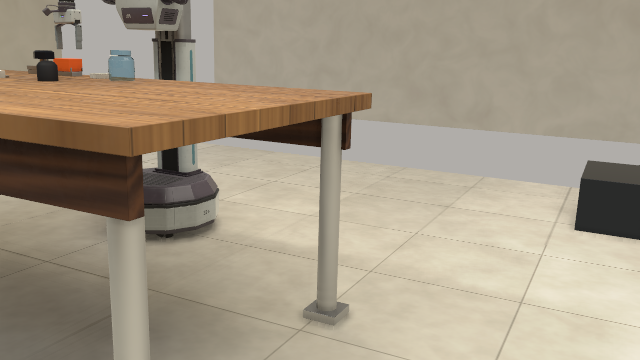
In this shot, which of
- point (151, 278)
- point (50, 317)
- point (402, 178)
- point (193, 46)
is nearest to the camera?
point (50, 317)

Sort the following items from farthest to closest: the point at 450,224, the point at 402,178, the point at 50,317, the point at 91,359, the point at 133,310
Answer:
1. the point at 402,178
2. the point at 450,224
3. the point at 50,317
4. the point at 91,359
5. the point at 133,310

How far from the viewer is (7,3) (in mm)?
4886

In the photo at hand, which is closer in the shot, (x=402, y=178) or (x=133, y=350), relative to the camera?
(x=133, y=350)

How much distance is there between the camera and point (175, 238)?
9.071 ft

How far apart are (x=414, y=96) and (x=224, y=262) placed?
5.19 metres

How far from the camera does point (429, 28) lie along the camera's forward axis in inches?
275.26

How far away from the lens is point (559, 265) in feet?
8.37

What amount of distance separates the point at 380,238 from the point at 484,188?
139.8 centimetres

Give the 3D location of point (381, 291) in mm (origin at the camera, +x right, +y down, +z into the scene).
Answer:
(234, 424, 2224)

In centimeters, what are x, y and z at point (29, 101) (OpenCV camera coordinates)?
(-65.5, -17.7, 132.1)

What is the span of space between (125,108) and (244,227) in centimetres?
177.2

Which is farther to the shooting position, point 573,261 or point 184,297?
point 573,261

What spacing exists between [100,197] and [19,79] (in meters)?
1.22

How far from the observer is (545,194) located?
383.7 cm

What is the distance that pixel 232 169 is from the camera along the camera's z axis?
4343 mm

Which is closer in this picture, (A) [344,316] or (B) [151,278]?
(A) [344,316]

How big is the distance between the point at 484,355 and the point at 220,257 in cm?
121.6

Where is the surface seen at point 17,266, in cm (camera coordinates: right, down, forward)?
(-122.5, 35.0, 237.0)

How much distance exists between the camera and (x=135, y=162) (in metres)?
1.05

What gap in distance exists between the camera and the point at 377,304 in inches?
83.04

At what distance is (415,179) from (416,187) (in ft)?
0.83

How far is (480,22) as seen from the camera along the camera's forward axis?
671.2cm
